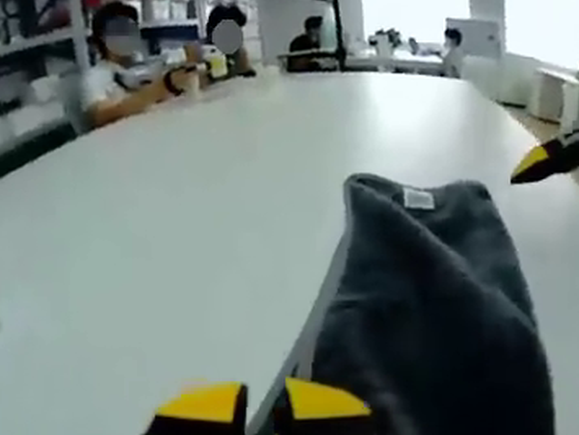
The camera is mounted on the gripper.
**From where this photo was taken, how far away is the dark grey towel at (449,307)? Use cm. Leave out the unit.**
19

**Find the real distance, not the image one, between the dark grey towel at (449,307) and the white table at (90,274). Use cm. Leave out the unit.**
31

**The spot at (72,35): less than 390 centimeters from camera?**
Yep

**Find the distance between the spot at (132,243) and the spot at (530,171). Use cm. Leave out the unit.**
40

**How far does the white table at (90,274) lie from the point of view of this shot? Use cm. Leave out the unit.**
29

